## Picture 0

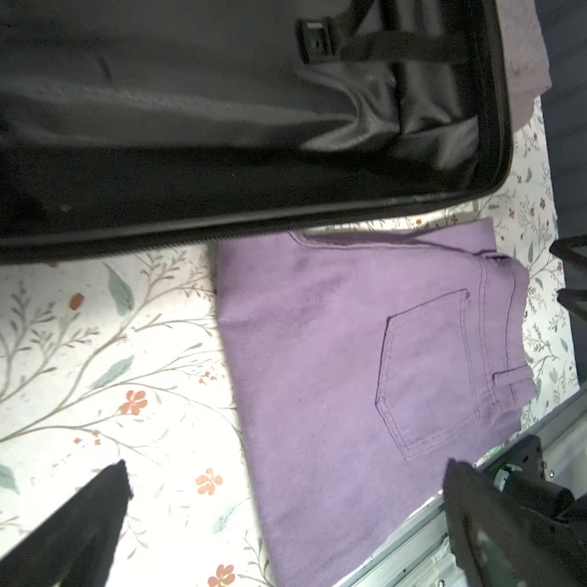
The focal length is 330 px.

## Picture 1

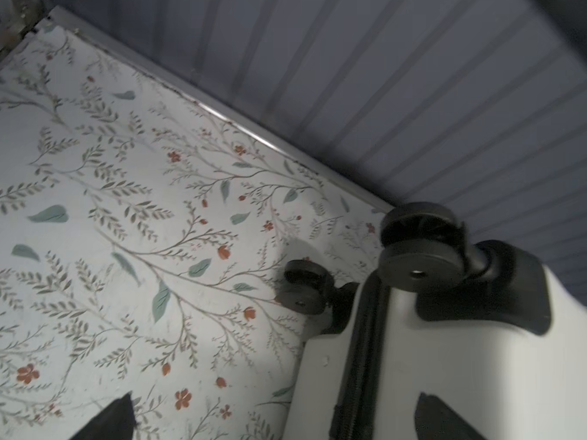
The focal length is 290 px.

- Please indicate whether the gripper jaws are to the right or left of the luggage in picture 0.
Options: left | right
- right
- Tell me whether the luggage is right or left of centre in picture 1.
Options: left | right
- right
